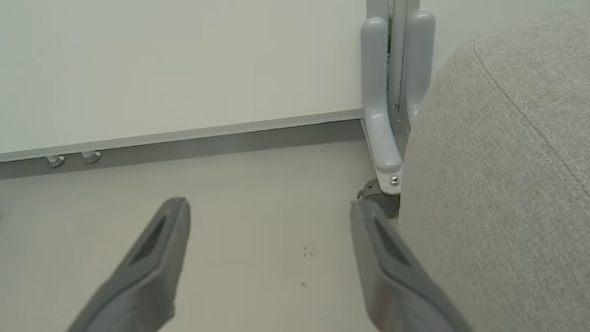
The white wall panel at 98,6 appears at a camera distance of 59.9 centimeters.
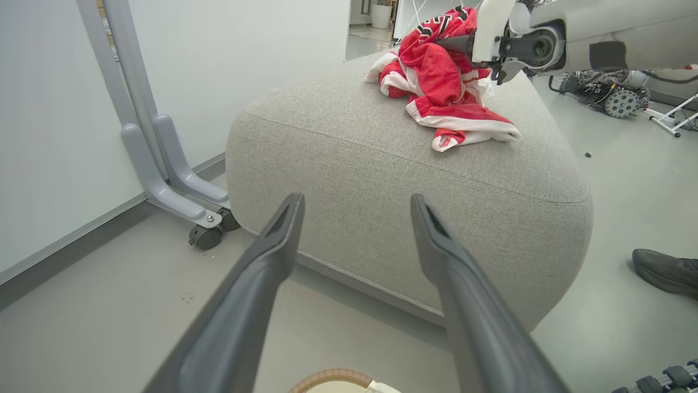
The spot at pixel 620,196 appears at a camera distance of 94.9 centimeters.
